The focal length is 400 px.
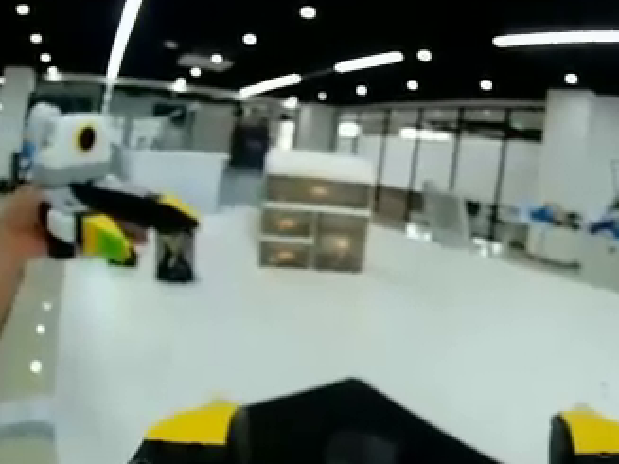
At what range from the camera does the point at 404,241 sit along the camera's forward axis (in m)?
1.31

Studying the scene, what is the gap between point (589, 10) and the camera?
2568mm

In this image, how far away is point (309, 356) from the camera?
0.49 metres

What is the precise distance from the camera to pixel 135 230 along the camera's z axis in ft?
1.21

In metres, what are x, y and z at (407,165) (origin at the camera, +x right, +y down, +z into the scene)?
(1.514, -1.040, 6.065)

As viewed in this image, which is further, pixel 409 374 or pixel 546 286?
pixel 546 286

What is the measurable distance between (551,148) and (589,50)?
154.0 centimetres

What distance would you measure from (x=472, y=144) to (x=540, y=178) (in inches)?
46.57

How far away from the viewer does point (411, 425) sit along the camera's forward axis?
0.35 metres

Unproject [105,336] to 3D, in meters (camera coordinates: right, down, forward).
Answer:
(-0.280, 0.134, 0.475)

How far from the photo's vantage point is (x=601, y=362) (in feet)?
1.48

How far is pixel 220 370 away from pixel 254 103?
255.06 inches

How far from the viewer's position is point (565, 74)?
4.21 meters

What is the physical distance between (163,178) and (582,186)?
4.98 metres

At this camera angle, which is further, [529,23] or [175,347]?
[529,23]

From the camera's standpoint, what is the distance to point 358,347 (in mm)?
520

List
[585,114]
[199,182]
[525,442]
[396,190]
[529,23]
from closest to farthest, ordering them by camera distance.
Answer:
1. [525,442]
2. [199,182]
3. [529,23]
4. [585,114]
5. [396,190]

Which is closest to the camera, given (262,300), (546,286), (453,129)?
(262,300)

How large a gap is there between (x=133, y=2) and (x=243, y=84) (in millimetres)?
3255

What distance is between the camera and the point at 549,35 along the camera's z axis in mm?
2960

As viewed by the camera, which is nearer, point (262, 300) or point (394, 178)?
point (262, 300)

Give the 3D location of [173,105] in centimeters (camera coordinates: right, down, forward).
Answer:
(-261.6, -227.3, 689.7)

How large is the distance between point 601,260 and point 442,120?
4079 millimetres
